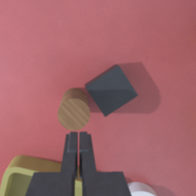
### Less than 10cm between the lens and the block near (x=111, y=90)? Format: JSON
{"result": false}

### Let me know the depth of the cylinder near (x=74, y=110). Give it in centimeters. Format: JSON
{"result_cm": 20.9}

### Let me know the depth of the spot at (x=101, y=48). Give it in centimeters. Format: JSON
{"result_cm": 26.3}

